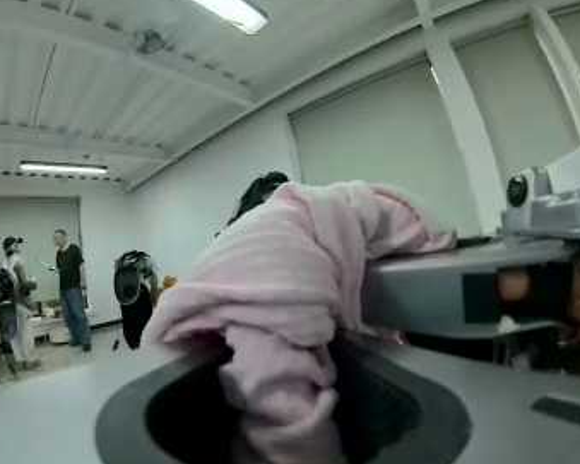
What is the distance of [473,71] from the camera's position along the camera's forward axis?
1721mm

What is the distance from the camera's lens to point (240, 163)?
311.6 cm

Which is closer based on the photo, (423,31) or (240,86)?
(423,31)

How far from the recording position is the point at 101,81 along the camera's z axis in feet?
6.006

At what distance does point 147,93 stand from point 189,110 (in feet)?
2.015

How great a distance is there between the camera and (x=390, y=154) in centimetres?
226.4

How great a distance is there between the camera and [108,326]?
4002 mm

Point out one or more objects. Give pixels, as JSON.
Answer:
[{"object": "cloth", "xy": [283, 266]}]

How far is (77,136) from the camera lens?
2.588m

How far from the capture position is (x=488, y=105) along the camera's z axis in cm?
171.5

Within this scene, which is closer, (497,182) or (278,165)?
(497,182)

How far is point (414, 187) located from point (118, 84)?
9.811ft

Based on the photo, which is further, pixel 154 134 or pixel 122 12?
pixel 154 134

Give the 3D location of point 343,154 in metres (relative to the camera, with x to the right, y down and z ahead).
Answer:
(0.545, -0.776, 2.517)

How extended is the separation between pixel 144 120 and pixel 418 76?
10.220ft

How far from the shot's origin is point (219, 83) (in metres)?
2.229

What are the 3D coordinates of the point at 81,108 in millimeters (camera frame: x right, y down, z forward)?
(-2276, -1308, 2108)

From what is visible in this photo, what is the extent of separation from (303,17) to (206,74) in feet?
3.370
